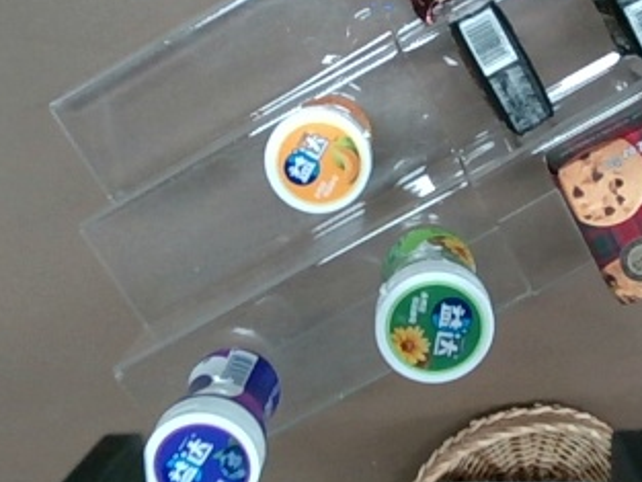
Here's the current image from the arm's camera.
### Depth to the point at x=583, y=437, please. Answer in meters. Leave out the unit.
0.599

### Depth to the point at x=454, y=470, please. Answer in meters. Leave out the unit.
0.611

### Depth to the point at x=17, y=370, please. Answer in meters. Leave out the unit.
0.659

### Depth to the point at x=76, y=407, please. Answer in meters. Leave out the unit.
0.662

### Depth to the point at x=296, y=458, please. Answer in meters. Leave out the unit.
0.649

